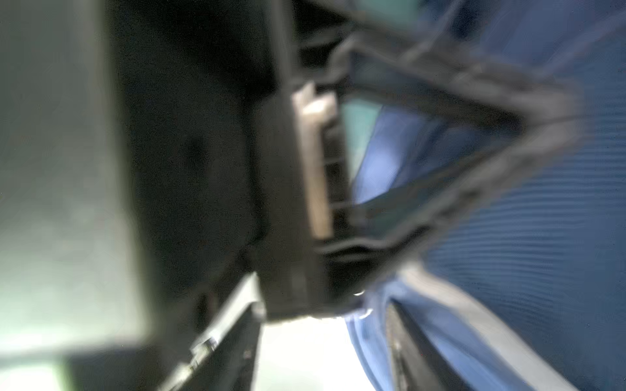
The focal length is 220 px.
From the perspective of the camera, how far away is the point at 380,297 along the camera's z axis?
0.413 feet

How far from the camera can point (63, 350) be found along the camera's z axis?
0.035 metres

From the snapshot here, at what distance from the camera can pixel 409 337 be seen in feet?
0.229

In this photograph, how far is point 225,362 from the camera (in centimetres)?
6.8

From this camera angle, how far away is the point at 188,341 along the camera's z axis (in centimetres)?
4.4

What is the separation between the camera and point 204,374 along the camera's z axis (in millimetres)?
63

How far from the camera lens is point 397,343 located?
0.074 m
